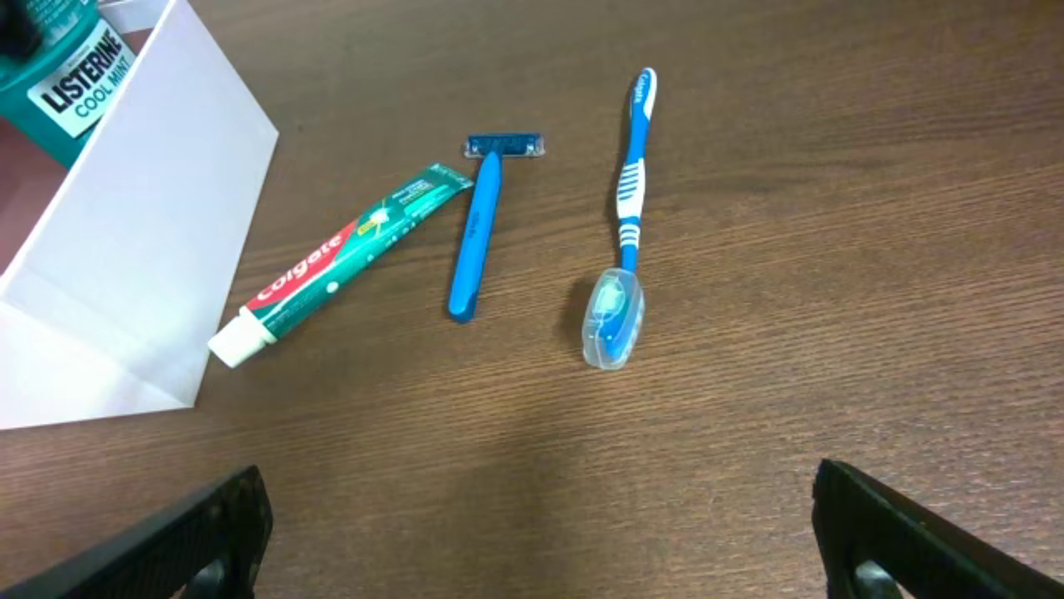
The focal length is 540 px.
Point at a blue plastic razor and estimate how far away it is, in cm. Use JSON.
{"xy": [496, 147], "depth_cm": 29.4}
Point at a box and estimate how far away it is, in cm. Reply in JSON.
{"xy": [120, 265], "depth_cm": 21.4}
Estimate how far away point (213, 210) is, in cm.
27.3
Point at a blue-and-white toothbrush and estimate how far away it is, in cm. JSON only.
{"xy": [610, 318], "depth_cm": 20.7}
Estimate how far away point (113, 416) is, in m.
0.248
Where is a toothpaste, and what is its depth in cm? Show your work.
Location: (293, 297)
Edge pixels: (218, 356), (451, 170)
Span in the image = sqrt((451 - 218)**2 + (356 - 170)**2) = 298 px
Actual span ~ 14.2 cm
Distance = focal length * actual span / span in the image = 540 * 14.2 / 298 = 25.7 cm
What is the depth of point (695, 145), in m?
0.276
